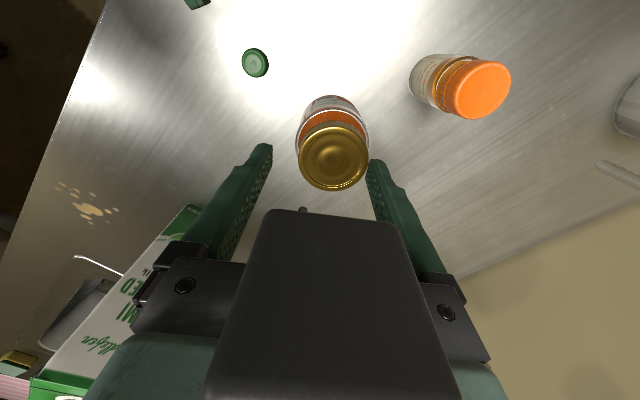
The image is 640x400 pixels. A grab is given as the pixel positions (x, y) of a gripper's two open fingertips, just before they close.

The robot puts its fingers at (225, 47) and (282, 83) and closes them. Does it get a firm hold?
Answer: Yes

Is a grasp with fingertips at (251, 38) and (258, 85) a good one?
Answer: Yes

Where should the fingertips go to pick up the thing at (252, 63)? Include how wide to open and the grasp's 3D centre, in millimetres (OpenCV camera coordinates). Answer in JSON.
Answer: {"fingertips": [[248, 34], [263, 87]], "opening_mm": 49, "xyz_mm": [-67, -145, 239]}

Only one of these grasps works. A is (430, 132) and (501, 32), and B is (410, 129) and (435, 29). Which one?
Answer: A

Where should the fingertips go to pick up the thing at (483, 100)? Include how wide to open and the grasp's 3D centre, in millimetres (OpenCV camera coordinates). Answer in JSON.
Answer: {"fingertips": [[438, 123], [481, 41]], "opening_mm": 61, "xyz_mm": [113, -93, 185]}

